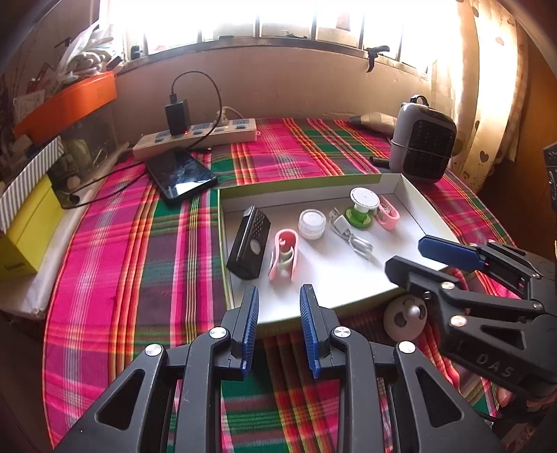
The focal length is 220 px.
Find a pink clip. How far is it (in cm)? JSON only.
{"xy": [285, 252], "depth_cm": 18.9}
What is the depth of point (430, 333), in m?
0.147
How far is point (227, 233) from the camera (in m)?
0.218
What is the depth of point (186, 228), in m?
0.222
